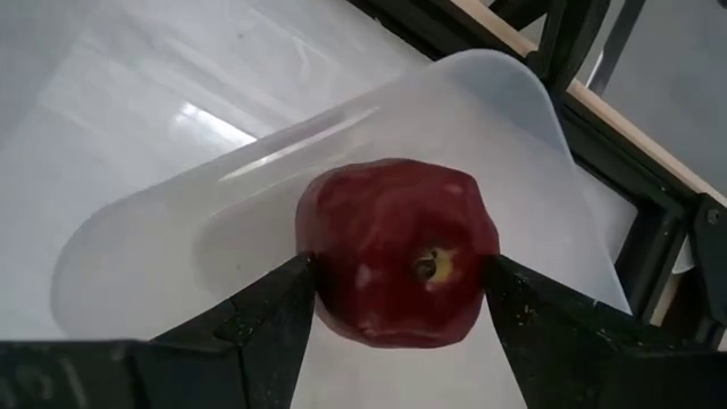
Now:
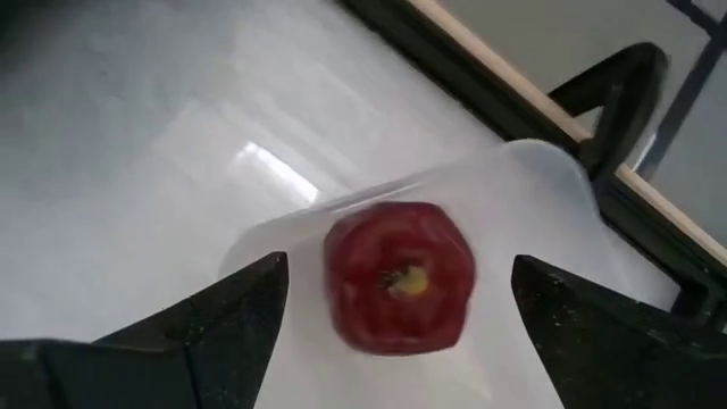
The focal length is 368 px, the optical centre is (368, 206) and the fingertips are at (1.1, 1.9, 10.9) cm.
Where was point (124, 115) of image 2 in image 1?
out of view
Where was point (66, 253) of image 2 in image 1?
out of view
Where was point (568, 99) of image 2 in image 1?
[512, 10]
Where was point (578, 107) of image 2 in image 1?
[523, 19]
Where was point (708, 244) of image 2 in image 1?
[666, 159]
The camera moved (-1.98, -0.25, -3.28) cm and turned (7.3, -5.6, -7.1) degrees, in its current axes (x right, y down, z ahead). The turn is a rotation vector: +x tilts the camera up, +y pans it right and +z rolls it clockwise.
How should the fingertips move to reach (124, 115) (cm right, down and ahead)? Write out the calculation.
In image 1: out of view, so can't triangulate
Depth by eye ≈ 20.3 cm
Right of the camera ≈ -13.6 cm
Down from the camera ≈ -5.1 cm
Offset = (right, down, depth) − fingertips = (-13.6, -5.1, 20.3) − (1.1, 1.9, 10.9) = (-14.7, -7.0, 9.4) cm
If I closed now, would that point be between the fingertips? no
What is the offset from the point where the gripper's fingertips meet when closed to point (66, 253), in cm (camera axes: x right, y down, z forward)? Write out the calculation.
In image 1: out of view, so can't triangulate
Depth by eye ≈ 18.9 cm
Right of the camera ≈ -15.7 cm
Down from the camera ≈ 2.5 cm
Offset = (right, down, depth) − fingertips = (-15.7, 2.5, 18.9) − (1.1, 1.9, 10.9) = (-16.8, 0.6, 8.0) cm
If I closed now, would that point be between the fingertips? no
